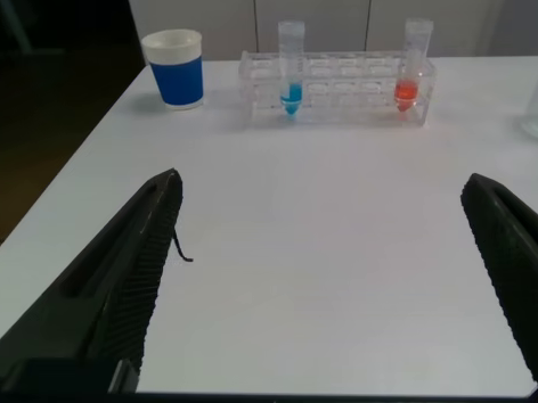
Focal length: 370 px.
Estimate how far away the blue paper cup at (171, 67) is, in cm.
50.8
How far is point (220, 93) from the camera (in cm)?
55.5
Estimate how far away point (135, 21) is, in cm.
119.1
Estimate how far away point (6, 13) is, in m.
2.961
